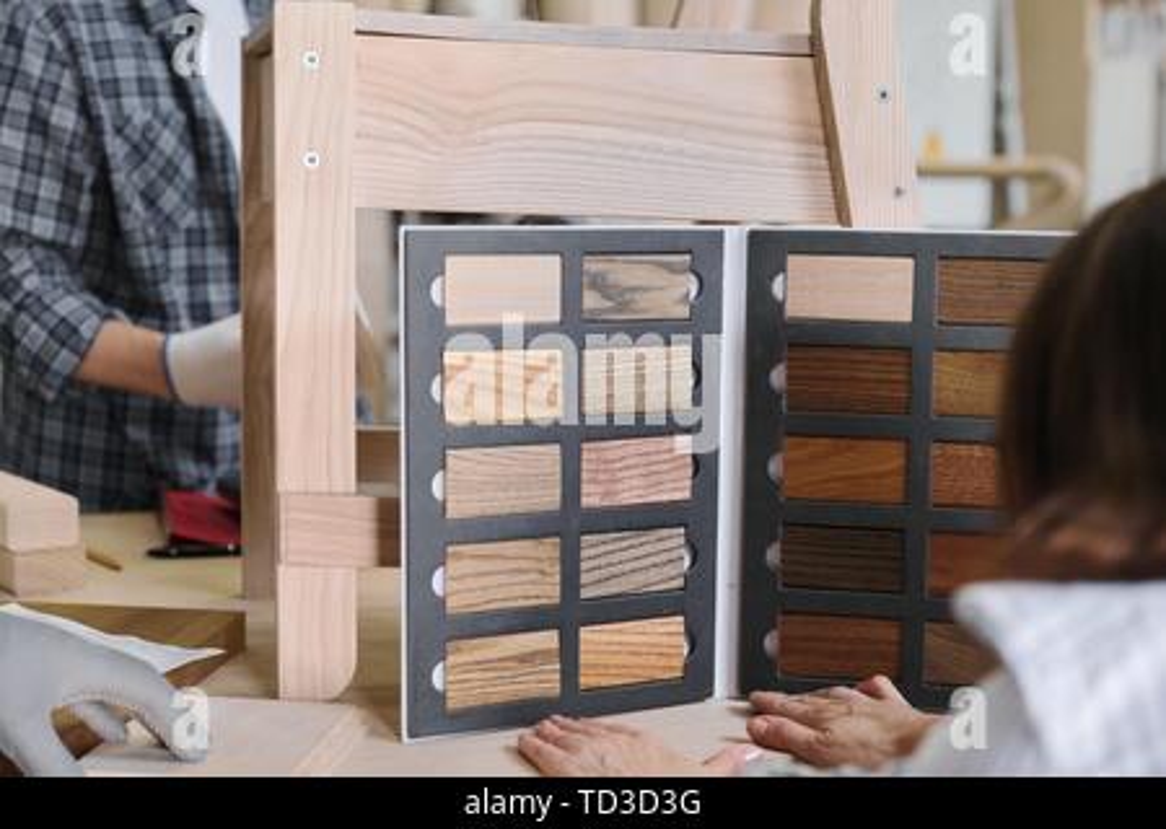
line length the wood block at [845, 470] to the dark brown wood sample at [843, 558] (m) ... 0.05
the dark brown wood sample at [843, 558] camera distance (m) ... 1.51
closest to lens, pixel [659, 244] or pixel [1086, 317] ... pixel [1086, 317]
